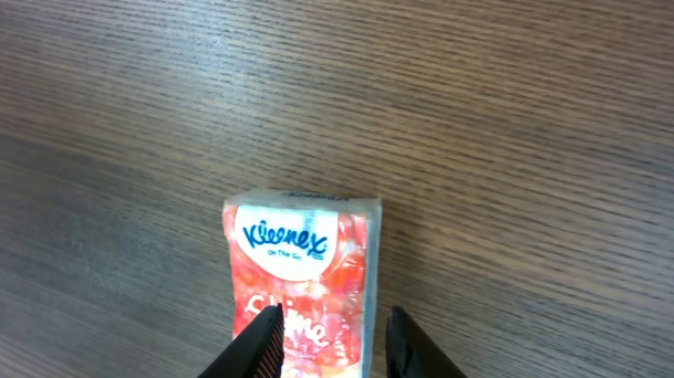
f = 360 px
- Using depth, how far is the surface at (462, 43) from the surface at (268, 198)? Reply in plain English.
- The estimated distance from the surface at (268, 198) to the surface at (462, 43) is 8.6 cm.
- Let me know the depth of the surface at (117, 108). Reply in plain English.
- The surface at (117, 108) sits 16.0 cm from the camera.
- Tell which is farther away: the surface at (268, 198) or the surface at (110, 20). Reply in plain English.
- Given the surface at (268, 198) and the surface at (110, 20), the farther one from the lens is the surface at (110, 20).
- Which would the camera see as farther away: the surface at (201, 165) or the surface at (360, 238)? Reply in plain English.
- Comparing the surface at (201, 165) with the surface at (360, 238), the object at greater depth is the surface at (201, 165).
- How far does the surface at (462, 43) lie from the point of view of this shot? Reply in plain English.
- Measured from the camera, the surface at (462, 43) is 12.3 cm away.
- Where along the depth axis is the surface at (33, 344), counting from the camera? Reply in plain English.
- From the lens, the surface at (33, 344) is about 20.2 cm away.
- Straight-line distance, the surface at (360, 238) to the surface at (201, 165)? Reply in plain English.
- Between the surface at (360, 238) and the surface at (201, 165), the distance is 8.2 cm.
